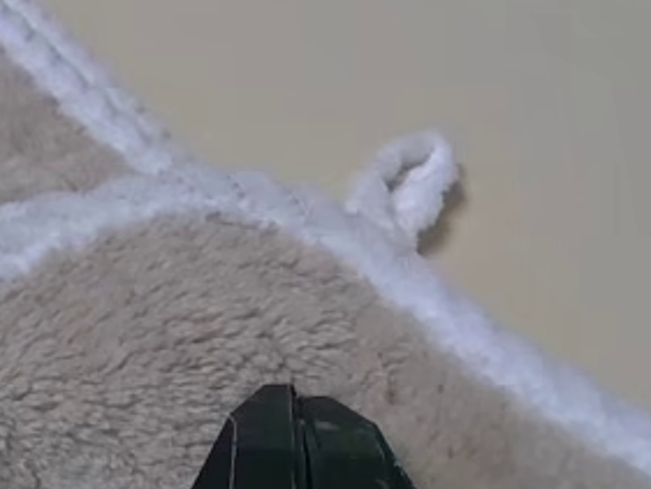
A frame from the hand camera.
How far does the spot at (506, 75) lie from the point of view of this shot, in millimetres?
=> 215 millimetres.
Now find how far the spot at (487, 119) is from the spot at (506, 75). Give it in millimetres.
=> 16 millimetres.
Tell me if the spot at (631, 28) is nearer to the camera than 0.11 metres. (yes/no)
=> No.
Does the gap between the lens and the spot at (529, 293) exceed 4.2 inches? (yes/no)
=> Yes.
